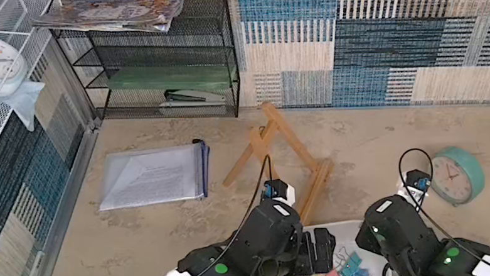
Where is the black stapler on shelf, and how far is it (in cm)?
(175, 95), 112.9 cm
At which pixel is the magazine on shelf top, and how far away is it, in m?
(155, 14), 0.884 m
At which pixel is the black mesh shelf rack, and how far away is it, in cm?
(125, 72), 111.6 cm
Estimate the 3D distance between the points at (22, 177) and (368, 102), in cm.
82.0
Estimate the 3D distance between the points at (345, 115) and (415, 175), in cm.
49.9
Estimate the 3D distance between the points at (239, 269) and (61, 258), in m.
0.56
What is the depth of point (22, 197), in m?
0.97
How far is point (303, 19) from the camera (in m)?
1.06
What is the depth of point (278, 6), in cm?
103.7
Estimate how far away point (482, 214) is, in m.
1.03
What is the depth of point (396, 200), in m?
0.65
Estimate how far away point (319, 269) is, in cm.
71.9
